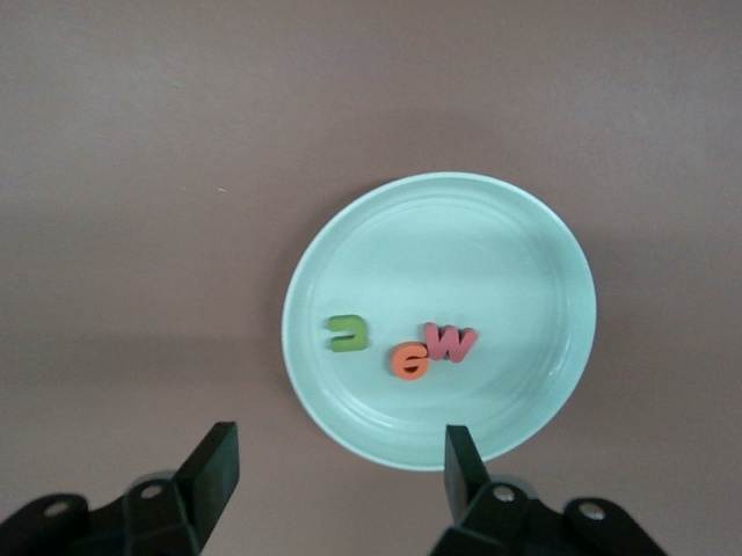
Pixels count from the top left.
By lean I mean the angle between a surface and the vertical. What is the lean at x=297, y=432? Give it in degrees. 90
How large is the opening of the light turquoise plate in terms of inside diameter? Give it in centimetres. 19.1
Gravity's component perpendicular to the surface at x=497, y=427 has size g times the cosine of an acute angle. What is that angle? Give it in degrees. 39
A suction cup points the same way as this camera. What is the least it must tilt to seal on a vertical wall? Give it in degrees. 76
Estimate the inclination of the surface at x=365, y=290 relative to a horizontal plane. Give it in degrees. 4
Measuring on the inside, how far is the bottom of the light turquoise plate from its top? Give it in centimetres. 2.2
